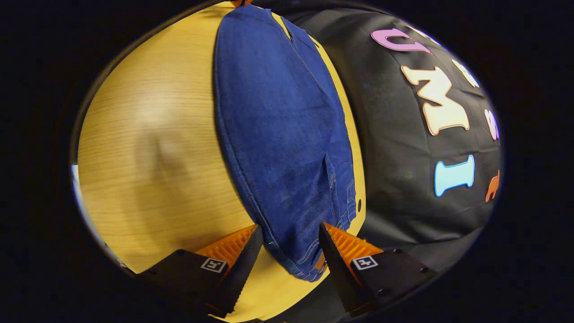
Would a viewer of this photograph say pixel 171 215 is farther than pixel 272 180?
No

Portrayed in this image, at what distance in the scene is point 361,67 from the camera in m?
0.431

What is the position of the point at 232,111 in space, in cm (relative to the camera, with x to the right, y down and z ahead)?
(-4.9, -5.4, 11.1)

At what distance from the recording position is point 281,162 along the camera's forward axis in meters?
0.155

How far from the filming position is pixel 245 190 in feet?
0.389

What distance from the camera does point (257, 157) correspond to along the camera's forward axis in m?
0.132

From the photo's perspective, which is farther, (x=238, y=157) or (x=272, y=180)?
(x=272, y=180)

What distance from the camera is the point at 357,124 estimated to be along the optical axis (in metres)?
0.536

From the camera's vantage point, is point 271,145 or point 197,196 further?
point 271,145

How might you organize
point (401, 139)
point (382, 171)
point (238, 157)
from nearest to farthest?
1. point (238, 157)
2. point (401, 139)
3. point (382, 171)

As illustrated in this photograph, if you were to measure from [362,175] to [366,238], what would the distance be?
1.504ft

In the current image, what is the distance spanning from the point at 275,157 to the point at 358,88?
59.3 centimetres

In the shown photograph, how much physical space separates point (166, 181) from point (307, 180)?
0.161m

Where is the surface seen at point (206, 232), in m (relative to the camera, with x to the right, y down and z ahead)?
(-0.064, 0.061, 0.089)

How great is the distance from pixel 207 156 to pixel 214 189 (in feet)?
0.096

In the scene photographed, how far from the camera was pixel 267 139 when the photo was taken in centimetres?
14.1

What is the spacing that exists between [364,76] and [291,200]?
0.647 meters

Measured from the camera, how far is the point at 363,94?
0.477 meters

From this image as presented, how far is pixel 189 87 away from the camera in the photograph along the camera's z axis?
0.264ft

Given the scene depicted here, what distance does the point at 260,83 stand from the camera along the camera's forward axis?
0.133m

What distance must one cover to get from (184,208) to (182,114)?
0.261ft

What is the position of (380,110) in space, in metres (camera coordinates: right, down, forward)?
(0.376, -0.250, 0.445)

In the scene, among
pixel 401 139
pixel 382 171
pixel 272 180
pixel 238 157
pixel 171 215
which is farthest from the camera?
pixel 382 171
